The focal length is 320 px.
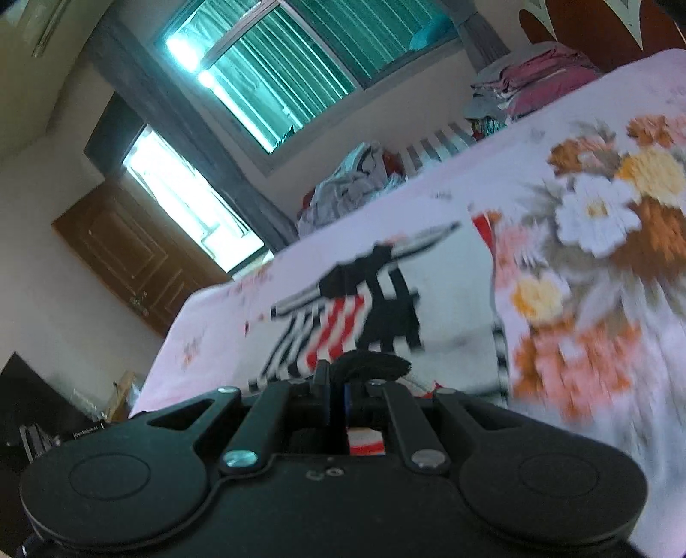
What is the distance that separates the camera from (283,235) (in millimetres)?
2219

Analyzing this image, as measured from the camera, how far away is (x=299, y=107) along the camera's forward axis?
276.7 cm

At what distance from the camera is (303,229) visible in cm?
155.3

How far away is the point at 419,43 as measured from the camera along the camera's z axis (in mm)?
1680

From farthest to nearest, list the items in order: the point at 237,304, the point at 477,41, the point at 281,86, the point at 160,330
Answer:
the point at 281,86, the point at 160,330, the point at 477,41, the point at 237,304

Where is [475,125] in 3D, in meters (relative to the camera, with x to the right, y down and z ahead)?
(0.675, -0.813, 1.301)

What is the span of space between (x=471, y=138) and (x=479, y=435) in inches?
63.80

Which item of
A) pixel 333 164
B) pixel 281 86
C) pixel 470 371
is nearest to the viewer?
pixel 470 371

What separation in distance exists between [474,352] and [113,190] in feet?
9.691

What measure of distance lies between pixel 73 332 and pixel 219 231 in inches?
105.73

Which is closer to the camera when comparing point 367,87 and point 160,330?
point 367,87

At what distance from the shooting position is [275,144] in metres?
2.072

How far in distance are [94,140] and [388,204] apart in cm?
281.0

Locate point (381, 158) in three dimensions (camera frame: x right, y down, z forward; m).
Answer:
(0.228, -0.697, 1.552)

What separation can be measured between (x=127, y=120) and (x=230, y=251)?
2308mm

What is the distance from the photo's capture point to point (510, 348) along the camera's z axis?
26.9 cm

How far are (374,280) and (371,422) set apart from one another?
40.1 cm

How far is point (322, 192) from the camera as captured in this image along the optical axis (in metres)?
1.534

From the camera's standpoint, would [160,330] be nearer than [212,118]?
No

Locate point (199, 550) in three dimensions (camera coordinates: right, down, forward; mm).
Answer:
(-20, 38, 32)

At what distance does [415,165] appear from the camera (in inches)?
60.12

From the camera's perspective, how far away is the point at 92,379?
1676mm

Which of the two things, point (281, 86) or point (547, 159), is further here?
point (281, 86)
